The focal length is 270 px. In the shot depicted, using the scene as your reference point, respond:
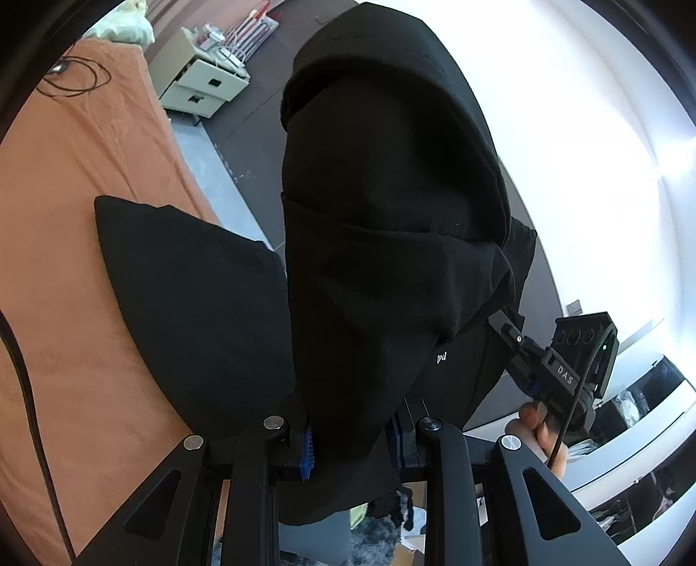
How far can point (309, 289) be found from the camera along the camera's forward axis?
6.8 centimetres

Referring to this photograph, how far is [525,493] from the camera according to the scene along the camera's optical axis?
4.2 cm

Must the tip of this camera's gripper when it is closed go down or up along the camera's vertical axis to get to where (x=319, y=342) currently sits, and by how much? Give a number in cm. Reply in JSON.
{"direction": "up", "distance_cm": 2.4}

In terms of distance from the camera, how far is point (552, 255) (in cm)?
101.0

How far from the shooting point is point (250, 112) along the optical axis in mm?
952

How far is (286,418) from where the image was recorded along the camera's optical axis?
0.264 feet

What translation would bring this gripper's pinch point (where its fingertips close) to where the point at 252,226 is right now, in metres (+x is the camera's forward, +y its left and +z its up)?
(0.960, 0.436, 0.362)

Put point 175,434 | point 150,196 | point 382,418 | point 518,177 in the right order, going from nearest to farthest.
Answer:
point 382,418 < point 175,434 < point 150,196 < point 518,177

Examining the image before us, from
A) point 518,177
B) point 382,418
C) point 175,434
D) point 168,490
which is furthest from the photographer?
point 518,177

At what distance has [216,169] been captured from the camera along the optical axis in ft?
3.27

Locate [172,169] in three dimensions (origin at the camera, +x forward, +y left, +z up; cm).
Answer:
(31.9, 28.7, 21.0)

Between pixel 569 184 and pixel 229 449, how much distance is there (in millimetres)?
1461

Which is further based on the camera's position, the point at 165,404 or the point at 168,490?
the point at 165,404

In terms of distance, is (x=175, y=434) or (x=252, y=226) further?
(x=252, y=226)

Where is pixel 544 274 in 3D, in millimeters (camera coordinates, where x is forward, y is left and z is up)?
(1046, -920, 126)

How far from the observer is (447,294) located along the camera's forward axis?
0.224ft

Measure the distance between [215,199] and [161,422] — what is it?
97.6 centimetres

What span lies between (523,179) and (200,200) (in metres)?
1.20

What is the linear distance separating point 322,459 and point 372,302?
2.57 inches

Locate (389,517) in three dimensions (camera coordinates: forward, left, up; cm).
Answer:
(119.7, -21.6, -127.8)

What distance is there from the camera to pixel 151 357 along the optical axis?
8.07 inches

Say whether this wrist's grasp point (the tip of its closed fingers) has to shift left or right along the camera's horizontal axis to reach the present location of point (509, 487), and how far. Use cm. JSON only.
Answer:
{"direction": "right", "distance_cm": 3.9}

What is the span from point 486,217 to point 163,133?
0.53m

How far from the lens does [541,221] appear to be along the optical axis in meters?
0.97

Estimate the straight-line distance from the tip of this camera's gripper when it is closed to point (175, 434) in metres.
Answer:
0.22

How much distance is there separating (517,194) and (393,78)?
123.5 centimetres

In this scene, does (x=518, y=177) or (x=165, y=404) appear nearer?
(x=165, y=404)
